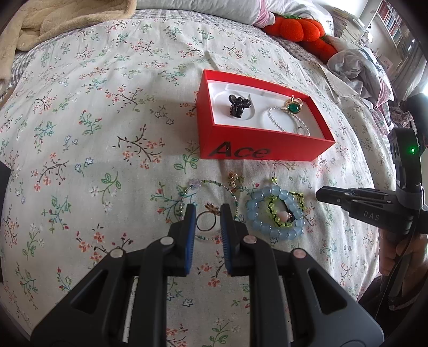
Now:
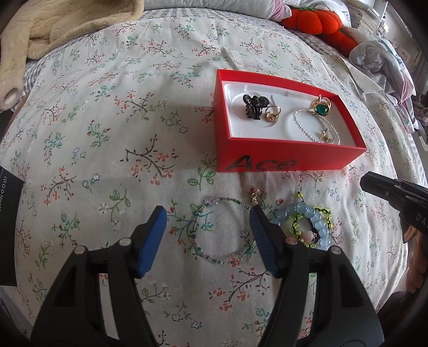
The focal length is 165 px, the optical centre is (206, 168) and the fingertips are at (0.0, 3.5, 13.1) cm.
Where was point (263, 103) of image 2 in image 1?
[245, 104]
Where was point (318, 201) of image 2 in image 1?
[291, 187]
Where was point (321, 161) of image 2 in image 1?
[293, 151]
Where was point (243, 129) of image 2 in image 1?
[224, 121]
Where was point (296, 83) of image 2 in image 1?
[272, 84]
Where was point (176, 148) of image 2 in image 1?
[163, 137]
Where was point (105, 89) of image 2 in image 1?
[96, 82]
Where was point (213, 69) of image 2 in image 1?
[197, 70]
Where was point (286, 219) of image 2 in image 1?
[262, 200]
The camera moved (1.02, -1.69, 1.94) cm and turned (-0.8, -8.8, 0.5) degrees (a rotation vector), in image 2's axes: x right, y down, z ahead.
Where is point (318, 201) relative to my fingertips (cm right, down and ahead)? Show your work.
Same point in image 1: (291, 187)
Lens distortion: too large to triangulate
Depth ≈ 15.4 cm
Right of the camera ≈ 12.7 cm
Down from the camera ≈ 3.8 cm
From the fingertips = (right, down, depth) − fingertips = (12.7, 3.8, 15.4) − (0.0, 3.5, 13.1) = (12.7, 0.3, 2.3) cm
Would the fingertips close on that exact spot? no
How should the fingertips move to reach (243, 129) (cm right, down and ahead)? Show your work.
Same point in image 1: (224, 121)
Lens distortion: small
With the camera's turn undone = (224, 121) rotated by (0.8, 8.8, -0.5) degrees = (250, 117)
Parallax in y = 117 − 129 = -12 px
Pixels from centre = 117 − 168 = -51 px
Depth = (focal length × move down − pixels from centre × move ahead) / parallax = (165 × (-1.69) − (-51) × 1.94) / (-12) = (-278.85 − (-98.94)) / (-12) = -179.91 / (-12) = 15.0 cm
Right of the camera ≈ 3.4 cm
Down from the camera ≈ -3.7 cm
From the fingertips = (right, down, depth) − fingertips = (3.4, -3.7, 15.0) − (0.0, 3.5, 13.1) = (3.4, -7.2, 1.9) cm
Would the fingertips close on that exact spot? no
